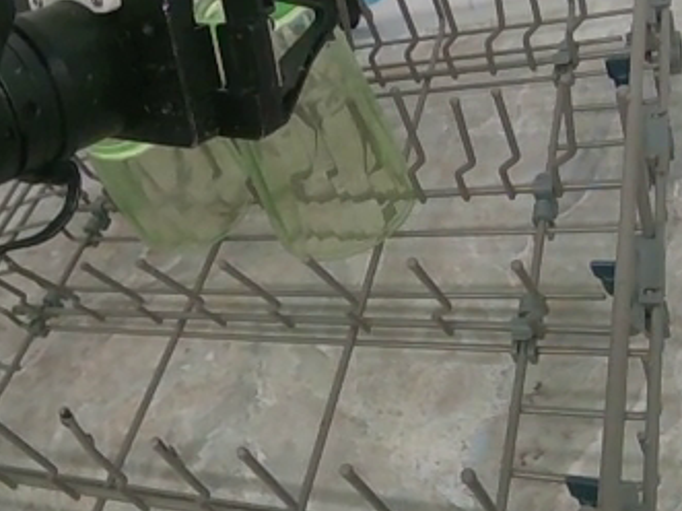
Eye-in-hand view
- the rack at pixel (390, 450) horizontal side vs hand: right
- the rack forward distance from tips along the gripper's pointing direction (metres): 0.224
